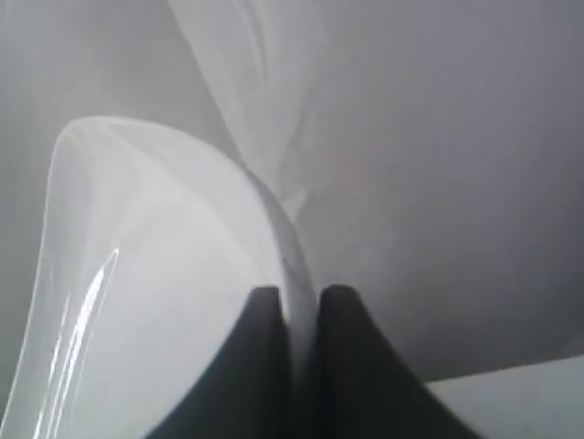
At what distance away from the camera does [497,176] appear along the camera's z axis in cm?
42.4

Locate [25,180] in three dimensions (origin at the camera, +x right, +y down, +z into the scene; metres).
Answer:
(-0.173, -0.026, 0.451)

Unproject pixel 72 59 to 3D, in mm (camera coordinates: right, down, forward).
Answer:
(-131, -95, 404)

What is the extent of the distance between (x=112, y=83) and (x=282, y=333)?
347mm

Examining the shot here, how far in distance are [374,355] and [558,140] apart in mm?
351

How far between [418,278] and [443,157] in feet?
0.312

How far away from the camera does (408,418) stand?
77 mm

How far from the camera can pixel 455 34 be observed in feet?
1.241

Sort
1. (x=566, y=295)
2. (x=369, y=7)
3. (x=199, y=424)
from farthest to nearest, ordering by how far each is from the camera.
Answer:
1. (x=566, y=295)
2. (x=369, y=7)
3. (x=199, y=424)

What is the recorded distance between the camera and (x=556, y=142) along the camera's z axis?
0.405m

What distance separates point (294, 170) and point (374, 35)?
104mm

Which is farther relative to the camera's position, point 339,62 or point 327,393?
point 339,62

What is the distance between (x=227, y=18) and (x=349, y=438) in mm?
352

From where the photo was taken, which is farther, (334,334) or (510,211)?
(510,211)

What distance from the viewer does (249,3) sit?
388 millimetres

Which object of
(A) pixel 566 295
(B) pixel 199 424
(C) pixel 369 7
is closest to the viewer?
(B) pixel 199 424

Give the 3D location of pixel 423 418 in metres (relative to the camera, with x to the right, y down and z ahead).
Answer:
(0.014, 0.021, 0.078)

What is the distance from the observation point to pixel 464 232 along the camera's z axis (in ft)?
1.479

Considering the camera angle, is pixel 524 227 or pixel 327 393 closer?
pixel 327 393

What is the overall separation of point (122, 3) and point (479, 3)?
7.87 inches

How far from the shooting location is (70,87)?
41.4 cm

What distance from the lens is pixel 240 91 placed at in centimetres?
41.9

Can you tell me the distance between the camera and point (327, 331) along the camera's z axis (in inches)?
3.86
